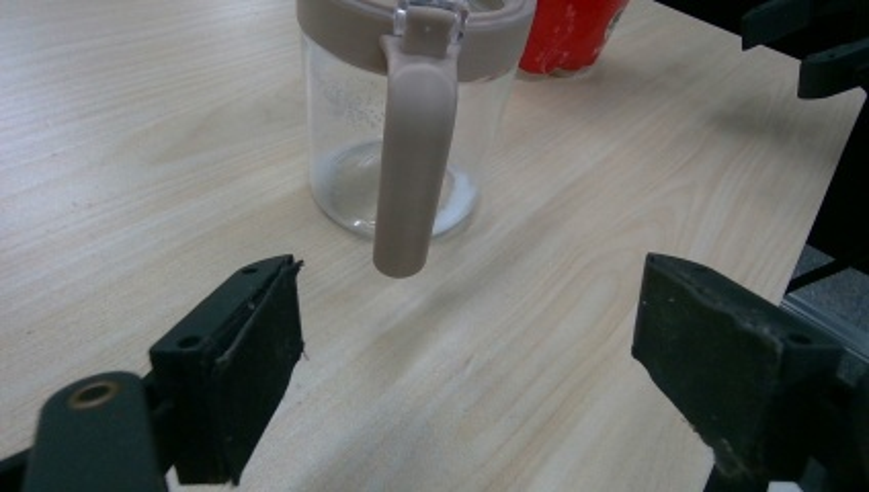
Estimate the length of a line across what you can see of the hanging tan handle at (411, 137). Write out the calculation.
Actual size ≈ 1.8 cm
Endpoints: (385, 134), (452, 142)
Size in the image = sqrt((452 - 385)^2 + (142 - 134)^2) = 67 px
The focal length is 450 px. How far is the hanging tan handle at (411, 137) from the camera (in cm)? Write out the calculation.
Distance = focal length * actual size / size in the image = 450 * 1.8 / 67 = 12.1 cm
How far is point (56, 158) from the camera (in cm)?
18.3
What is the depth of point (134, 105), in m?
0.217
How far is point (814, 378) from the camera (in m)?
0.060
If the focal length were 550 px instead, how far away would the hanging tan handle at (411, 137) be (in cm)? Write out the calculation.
Distance = focal length * actual size / size in the image = 550 * 1.8 / 67 = 14.8 cm
